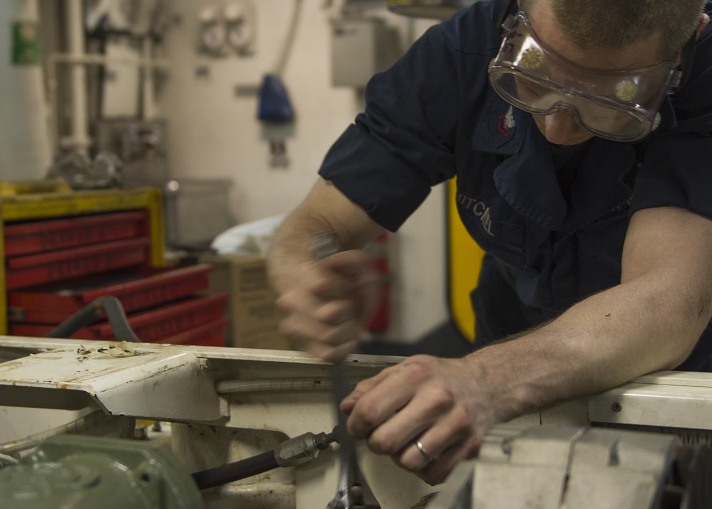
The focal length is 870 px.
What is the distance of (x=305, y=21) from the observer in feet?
16.7

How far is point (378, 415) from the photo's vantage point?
30.6 inches

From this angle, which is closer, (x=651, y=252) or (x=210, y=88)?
(x=651, y=252)

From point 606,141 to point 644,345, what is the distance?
1.27ft

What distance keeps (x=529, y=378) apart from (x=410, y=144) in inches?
22.1

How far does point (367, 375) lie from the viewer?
3.25 feet

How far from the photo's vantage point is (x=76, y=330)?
134cm

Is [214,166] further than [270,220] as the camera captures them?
Yes

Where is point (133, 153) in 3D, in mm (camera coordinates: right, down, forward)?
(-1292, -584, 4998)

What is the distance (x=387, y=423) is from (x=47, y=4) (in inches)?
173

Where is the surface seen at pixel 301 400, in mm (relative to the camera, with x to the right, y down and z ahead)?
(-66, 176, 1053)

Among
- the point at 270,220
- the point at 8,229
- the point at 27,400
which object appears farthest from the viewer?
the point at 270,220

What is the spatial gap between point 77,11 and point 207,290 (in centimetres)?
228

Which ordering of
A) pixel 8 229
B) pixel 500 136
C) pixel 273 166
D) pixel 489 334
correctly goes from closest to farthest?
pixel 500 136, pixel 489 334, pixel 8 229, pixel 273 166

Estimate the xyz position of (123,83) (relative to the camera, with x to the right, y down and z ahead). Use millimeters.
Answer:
(-1363, -1003, 5043)

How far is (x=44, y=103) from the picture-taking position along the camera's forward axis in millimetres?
3733

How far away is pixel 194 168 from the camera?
550cm

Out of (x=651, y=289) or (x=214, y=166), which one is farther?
(x=214, y=166)

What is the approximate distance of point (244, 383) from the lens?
1052mm

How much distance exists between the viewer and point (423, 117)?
134 centimetres

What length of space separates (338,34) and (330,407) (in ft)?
12.3

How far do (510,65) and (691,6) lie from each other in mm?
208

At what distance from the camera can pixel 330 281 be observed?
99 cm
